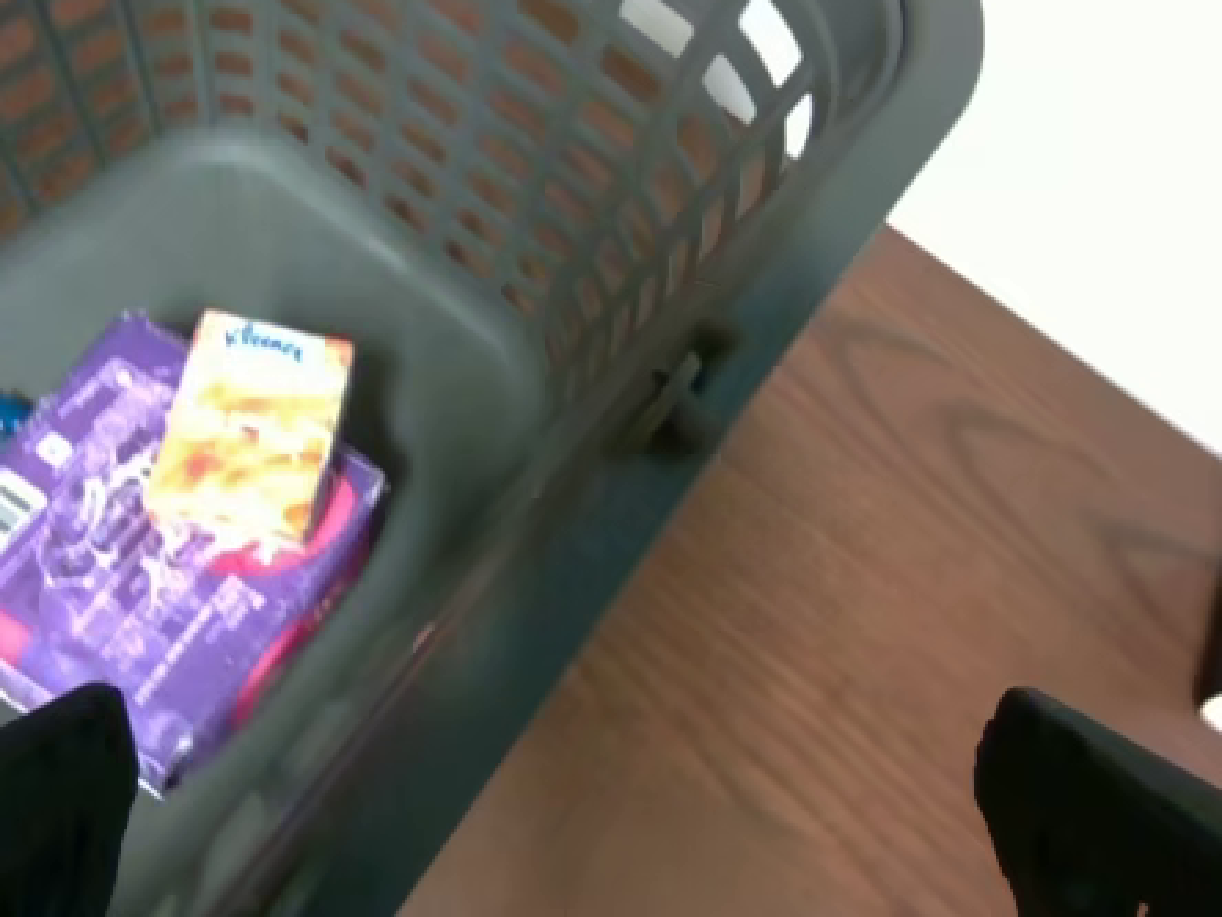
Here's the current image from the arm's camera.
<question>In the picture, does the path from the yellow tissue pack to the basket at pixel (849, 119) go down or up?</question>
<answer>up</answer>
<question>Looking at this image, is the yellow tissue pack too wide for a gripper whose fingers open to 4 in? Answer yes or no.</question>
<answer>no</answer>
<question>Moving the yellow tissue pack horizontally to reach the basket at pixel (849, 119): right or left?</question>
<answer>right</answer>
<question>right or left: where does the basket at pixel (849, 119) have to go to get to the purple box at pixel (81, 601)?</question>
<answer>left</answer>
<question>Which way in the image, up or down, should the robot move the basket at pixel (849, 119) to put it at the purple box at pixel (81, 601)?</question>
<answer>down</answer>
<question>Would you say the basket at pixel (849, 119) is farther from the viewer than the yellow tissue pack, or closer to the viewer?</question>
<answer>closer</answer>
